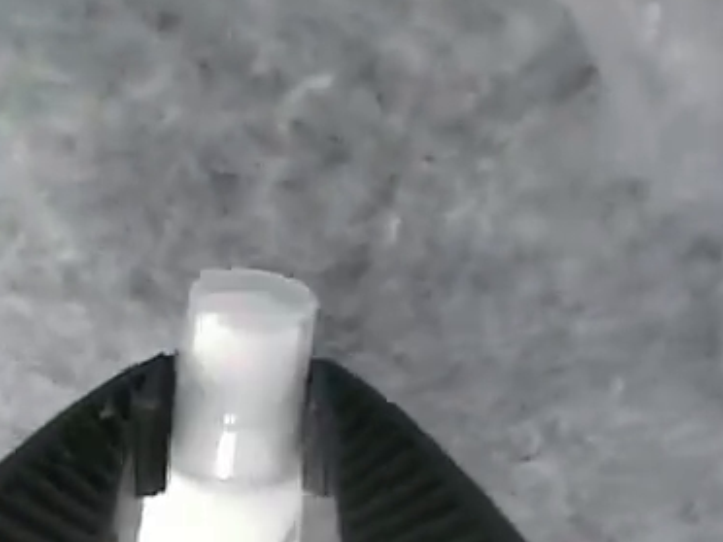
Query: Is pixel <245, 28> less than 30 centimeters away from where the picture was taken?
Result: Yep
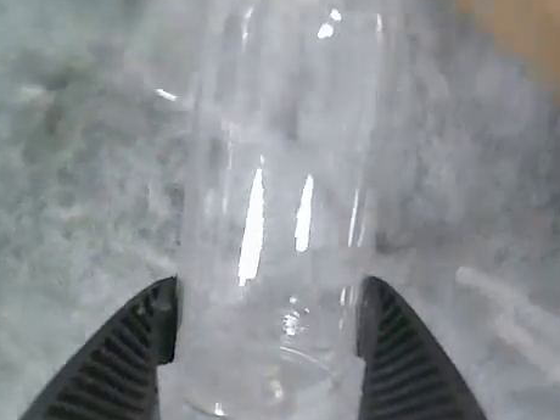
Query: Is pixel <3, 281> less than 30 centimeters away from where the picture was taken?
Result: Yep
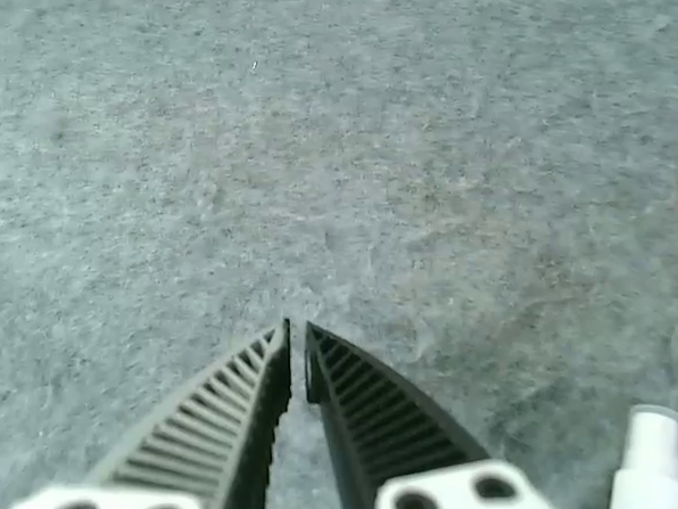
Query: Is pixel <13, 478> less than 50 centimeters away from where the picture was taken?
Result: Yep
